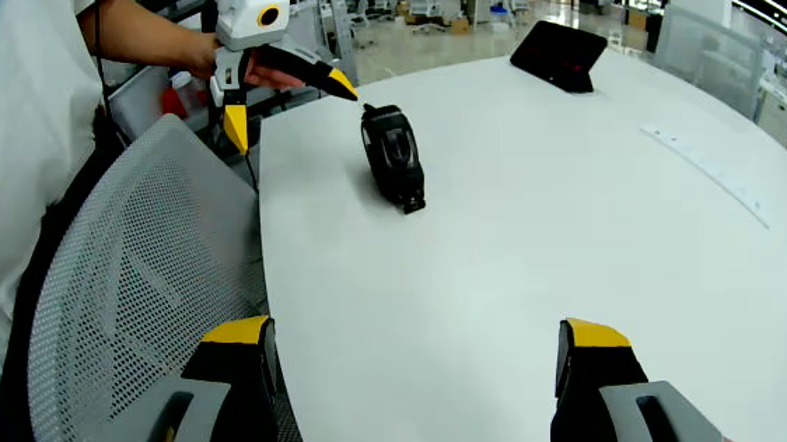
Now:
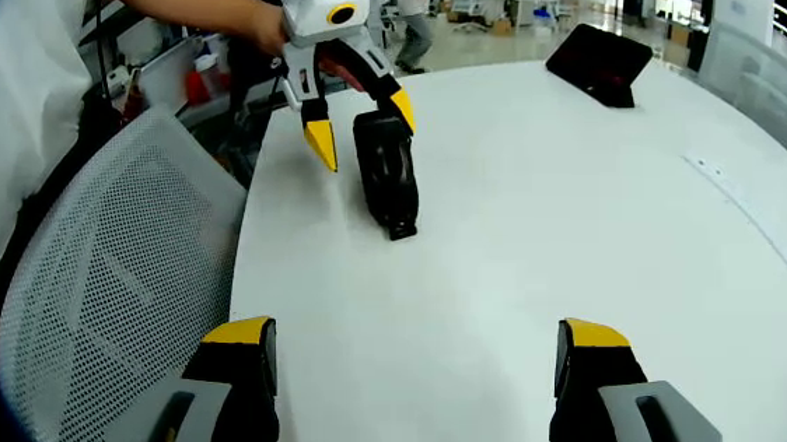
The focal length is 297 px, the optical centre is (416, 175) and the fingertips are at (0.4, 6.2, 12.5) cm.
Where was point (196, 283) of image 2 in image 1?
[222, 284]
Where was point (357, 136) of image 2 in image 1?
[367, 130]
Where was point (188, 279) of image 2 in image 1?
[213, 280]
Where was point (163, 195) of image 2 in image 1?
[182, 201]
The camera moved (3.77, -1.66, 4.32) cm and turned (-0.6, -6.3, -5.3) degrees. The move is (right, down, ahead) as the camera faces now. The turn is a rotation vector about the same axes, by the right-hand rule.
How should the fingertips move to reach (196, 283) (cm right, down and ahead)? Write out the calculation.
Match in image 1: (222, 284)
Lens distortion: too large to triangulate
Estimated depth ≈ 20.4 cm
Right of the camera ≈ -20.2 cm
Down from the camera ≈ 9.8 cm
From the fingertips = (right, down, depth) − fingertips = (-20.2, 9.8, 20.4) − (0.4, 6.2, 12.5) = (-20.6, 3.6, 7.9) cm
Between the fingers? no
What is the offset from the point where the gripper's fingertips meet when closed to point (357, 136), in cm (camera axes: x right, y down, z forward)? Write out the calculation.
Match in image 1: (367, 130)
Lens distortion: small
Corrected for the turn = (367, 130) rotated by (0.6, 6.3, 5.3) degrees = (404, 125)
Shift in x = 404 − 357 = 47 px
Pixels from centre = 404 − 416 = -12 px
Depth = (focal length × move right − pixels from centre × move ahead) ÷ shift = (297 × 3.77 − (-12) × 4.32) ÷ 47 = (1119.69 − (-51.84)) ÷ 47 = 1171.53 ÷ 47 = 24.9 cm
Right of the camera = (x − centre x) × depth ÷ focal length = (357 − 416) × 24.9 ÷ 297 = -4.9 cm
Down from the camera = (y − centre y) × depth ÷ focal length = (136 − 175) × 24.9 ÷ 297 = -3.3 cm
From the fingertips = (right, down, depth) − fingertips = (-4.9, -3.3, 24.9) − (0.4, 6.2, 12.5) = (-5.3, -9.5, 12.4) cm
Between the fingers? no
